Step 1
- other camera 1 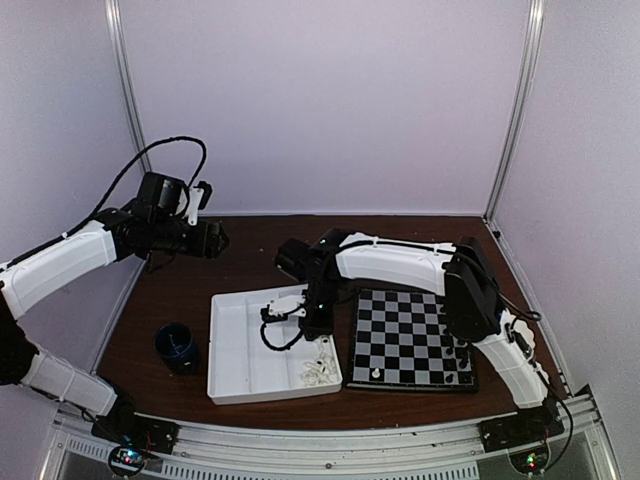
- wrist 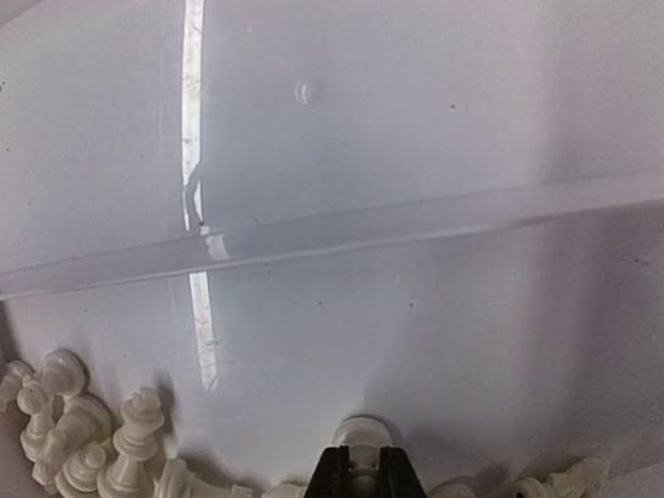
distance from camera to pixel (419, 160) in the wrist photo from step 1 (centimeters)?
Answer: About 8.7 centimetres
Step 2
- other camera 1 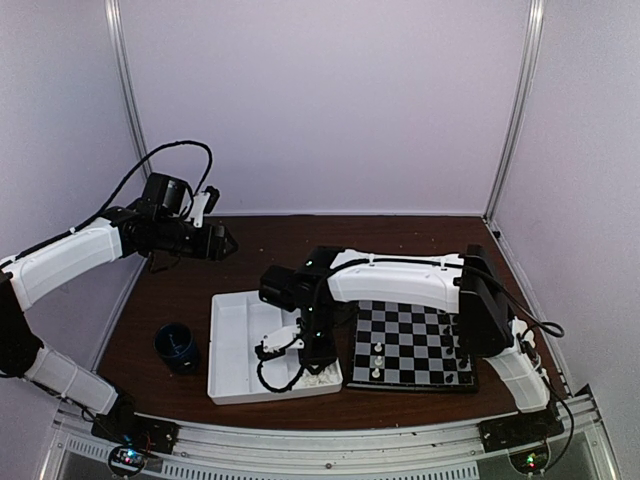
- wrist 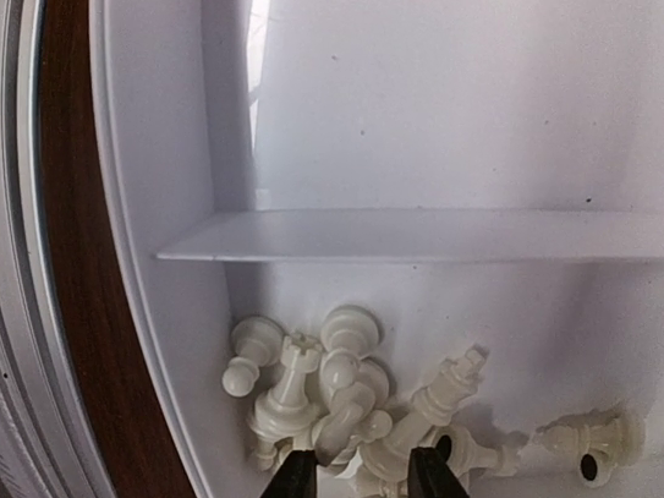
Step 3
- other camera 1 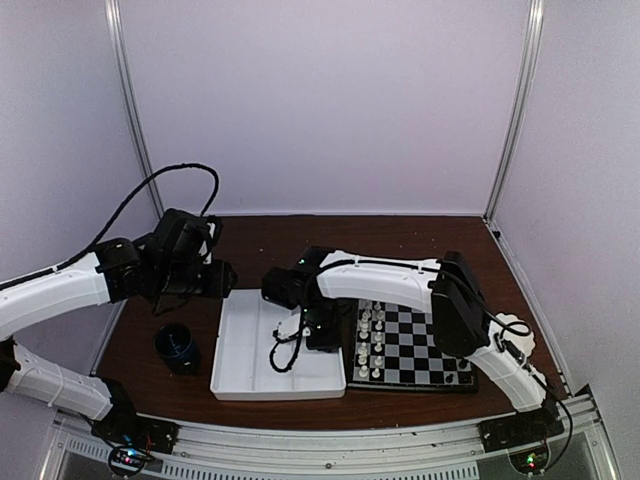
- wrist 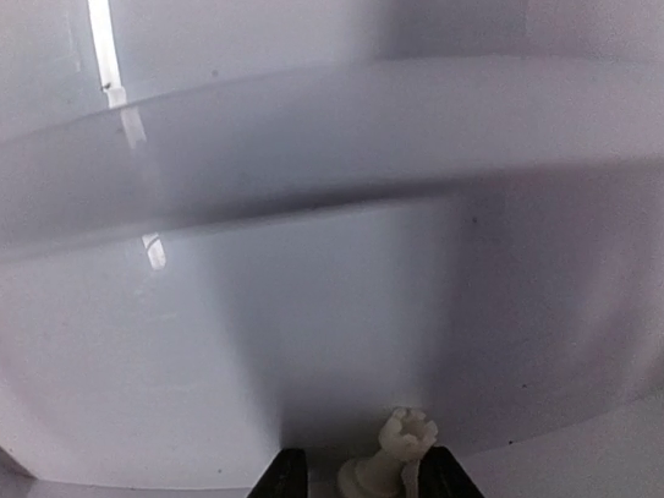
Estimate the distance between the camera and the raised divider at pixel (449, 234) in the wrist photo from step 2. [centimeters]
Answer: About 8.3 centimetres
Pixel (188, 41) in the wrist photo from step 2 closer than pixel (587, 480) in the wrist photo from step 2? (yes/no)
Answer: Yes
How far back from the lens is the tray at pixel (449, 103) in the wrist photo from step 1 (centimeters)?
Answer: About 8.3 centimetres
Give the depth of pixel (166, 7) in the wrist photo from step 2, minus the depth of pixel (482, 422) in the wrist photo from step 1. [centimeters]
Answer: -2.5 centimetres
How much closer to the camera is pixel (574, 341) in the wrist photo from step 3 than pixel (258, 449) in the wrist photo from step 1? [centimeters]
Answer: 3.3 centimetres
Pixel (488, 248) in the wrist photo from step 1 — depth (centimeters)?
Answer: About 9.0 centimetres
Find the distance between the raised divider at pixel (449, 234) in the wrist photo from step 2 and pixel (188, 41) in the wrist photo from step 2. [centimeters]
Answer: About 7.4 centimetres
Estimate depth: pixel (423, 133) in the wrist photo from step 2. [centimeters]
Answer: About 9.2 centimetres
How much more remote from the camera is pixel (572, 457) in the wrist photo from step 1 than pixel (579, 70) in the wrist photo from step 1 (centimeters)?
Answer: About 2.3 centimetres
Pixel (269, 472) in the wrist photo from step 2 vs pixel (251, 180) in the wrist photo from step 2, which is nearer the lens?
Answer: Pixel (251, 180) in the wrist photo from step 2
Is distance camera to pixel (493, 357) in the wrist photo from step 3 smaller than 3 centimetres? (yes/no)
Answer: No
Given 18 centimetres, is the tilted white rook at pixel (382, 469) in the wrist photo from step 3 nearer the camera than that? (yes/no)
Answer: Yes
